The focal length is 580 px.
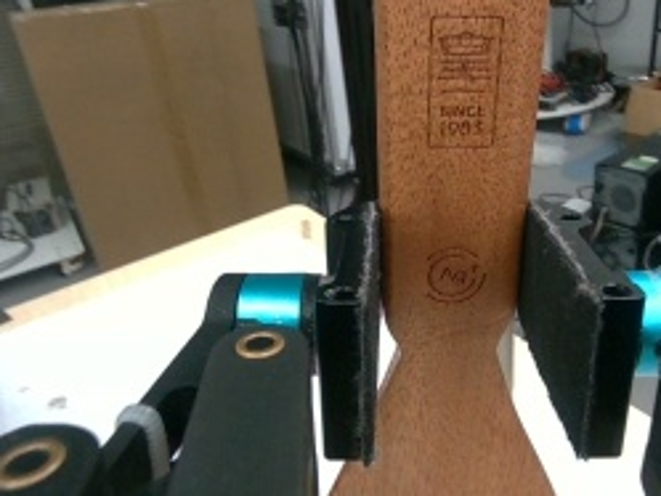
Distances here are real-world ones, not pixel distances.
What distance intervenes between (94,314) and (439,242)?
0.707 metres

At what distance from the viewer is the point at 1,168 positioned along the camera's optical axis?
2.511 metres

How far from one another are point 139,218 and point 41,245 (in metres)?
0.399

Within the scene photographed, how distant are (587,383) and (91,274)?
2240 millimetres

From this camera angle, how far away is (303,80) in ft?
5.118

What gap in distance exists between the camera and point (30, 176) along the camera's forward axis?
254.6cm

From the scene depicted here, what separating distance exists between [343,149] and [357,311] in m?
1.928

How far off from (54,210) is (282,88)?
3.380 feet

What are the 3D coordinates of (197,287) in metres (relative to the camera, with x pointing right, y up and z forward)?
(-0.164, -0.050, 0.750)

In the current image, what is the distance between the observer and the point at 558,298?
78 millimetres

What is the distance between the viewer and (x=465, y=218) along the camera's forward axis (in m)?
0.090

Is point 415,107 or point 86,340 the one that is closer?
point 415,107

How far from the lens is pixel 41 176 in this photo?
8.402 ft

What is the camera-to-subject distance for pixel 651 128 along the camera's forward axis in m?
2.437

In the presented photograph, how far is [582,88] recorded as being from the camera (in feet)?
9.793

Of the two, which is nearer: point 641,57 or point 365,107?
point 365,107

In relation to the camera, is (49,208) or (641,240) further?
(49,208)

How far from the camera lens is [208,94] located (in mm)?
2055

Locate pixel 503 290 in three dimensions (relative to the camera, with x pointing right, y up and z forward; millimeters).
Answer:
(29, -7, 94)

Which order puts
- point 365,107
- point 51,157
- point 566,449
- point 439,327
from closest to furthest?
point 439,327, point 566,449, point 365,107, point 51,157

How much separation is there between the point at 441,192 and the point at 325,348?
3.3 cm

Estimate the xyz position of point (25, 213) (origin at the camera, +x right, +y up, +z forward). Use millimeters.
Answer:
(-1114, 129, 2246)

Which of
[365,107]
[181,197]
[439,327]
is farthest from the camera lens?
[181,197]
